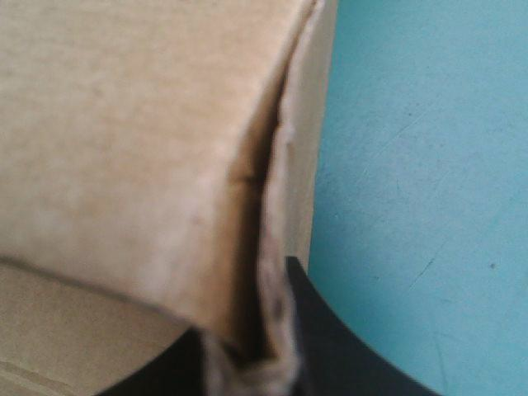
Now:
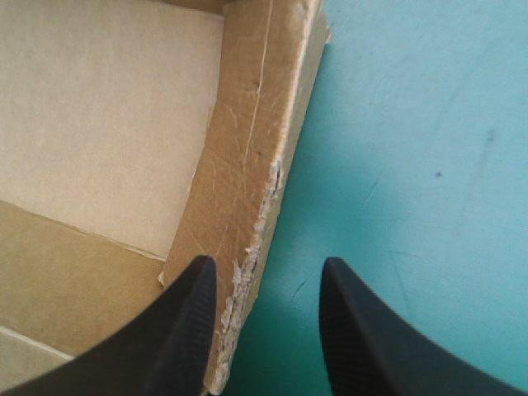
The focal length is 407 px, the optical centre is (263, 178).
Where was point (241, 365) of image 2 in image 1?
out of view
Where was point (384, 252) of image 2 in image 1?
[430, 332]
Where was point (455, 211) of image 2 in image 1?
[506, 305]
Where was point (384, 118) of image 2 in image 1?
[445, 203]
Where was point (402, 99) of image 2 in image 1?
[464, 190]
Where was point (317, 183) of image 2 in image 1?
[372, 250]
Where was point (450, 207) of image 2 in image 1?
[501, 300]
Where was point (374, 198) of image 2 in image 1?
[426, 276]
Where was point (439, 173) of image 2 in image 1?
[493, 265]
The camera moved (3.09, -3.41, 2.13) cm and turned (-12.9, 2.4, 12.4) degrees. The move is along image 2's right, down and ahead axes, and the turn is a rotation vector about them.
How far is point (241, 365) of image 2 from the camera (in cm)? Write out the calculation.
Same point in image 1: out of view, so can't triangulate
Estimated depth ≈ 28.5 cm
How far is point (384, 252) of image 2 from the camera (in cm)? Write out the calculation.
Same point in image 1: (430, 332)
Lens distortion: small
Without the rotation = (430, 332) rotated by (12.9, -2.4, -12.4) degrees = (421, 199)
Disparity in y = 199 - 252 = -53 px
Pixels from centre = 199 - 178 = 21 px
Depth = (focal length · move down - pixels from centre · move ahead) / disparity = (407 · (-3.41) - 21 · 2.13) / (-53) = (-1387.87 - 44.73) / (-53) = -1432.6 / (-53) = 27.0 cm
